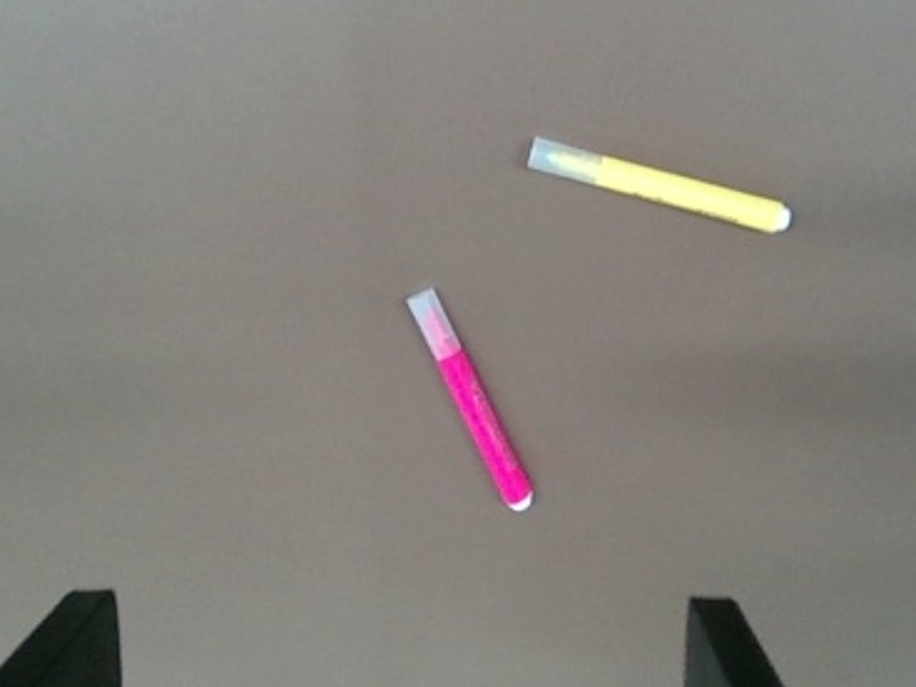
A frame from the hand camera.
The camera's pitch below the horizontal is 69 deg.
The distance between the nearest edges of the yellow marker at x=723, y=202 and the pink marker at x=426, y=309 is 0.082 meters.
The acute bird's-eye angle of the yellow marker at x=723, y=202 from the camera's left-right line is 14 deg.
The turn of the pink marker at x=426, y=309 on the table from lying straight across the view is 64 deg.
